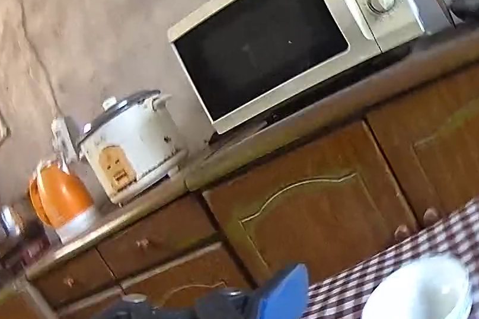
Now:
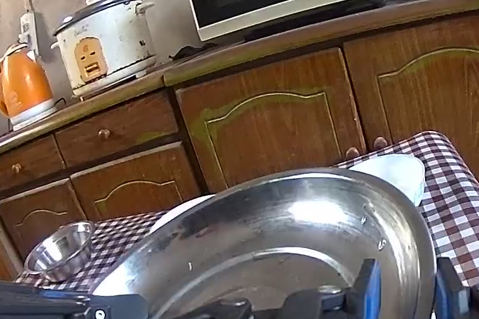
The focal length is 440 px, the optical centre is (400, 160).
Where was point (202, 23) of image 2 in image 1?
[214, 116]
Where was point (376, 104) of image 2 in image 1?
[417, 174]
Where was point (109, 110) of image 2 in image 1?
[142, 220]
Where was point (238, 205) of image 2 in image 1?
out of view
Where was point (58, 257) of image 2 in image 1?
out of view
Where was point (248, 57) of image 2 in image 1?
[267, 147]
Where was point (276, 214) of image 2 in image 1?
out of view
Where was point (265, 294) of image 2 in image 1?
out of view
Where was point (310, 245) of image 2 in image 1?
out of view
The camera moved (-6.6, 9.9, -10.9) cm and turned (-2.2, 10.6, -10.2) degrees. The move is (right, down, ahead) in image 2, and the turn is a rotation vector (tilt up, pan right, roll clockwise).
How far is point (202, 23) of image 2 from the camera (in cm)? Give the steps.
Same point in image 1: (214, 116)
Lens distortion: too large to triangulate
Depth by eye ≈ 86.8 cm
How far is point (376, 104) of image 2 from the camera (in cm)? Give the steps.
Same point in image 1: (417, 174)
Lens distortion: small
Corrected for the turn = (417, 174) rotated by (2.2, -10.6, 10.2) degrees = (334, 153)
Parallax in y = 153 − 104 = 49 px
Pixels from centre = 153 − 160 = -7 px
Depth = (focal length × move down − pixels from centre × move ahead) ÷ parallax = (440 × 9.9 − (-7) × (-10.9)) ÷ 49 = (4356 − 76.3) ÷ 49 = 4279.7 ÷ 49 = 87.3 cm
